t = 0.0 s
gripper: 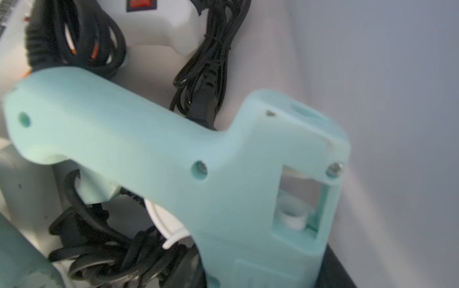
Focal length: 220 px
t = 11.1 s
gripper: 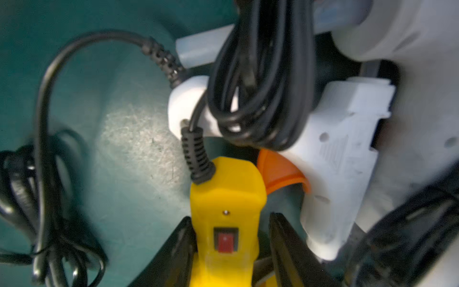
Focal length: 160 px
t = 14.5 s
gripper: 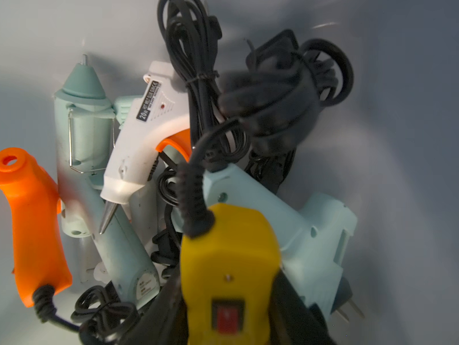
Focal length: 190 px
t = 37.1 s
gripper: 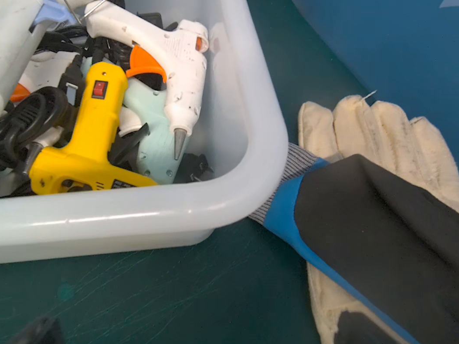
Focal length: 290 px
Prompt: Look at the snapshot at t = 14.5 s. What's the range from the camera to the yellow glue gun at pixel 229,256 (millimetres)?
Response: 66 mm

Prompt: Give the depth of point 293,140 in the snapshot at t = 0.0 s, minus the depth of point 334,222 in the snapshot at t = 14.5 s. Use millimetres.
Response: -51 mm

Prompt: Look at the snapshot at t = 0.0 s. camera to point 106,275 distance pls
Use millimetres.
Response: 123 mm

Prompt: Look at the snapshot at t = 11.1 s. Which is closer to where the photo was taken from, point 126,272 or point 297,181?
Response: Point 297,181

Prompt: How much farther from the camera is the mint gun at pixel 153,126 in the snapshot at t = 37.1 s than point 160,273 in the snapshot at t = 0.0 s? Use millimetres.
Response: 108 mm

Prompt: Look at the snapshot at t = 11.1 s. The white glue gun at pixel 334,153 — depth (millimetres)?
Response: 78 mm

